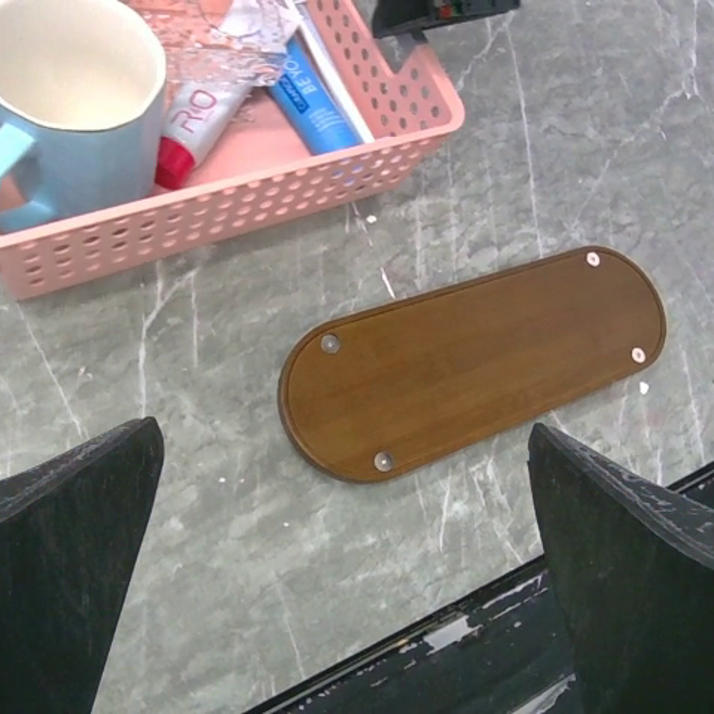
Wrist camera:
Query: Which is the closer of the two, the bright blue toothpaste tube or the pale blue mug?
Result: pale blue mug
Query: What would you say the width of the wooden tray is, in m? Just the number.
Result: 0.099
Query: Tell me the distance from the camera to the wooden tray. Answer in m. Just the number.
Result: 0.406
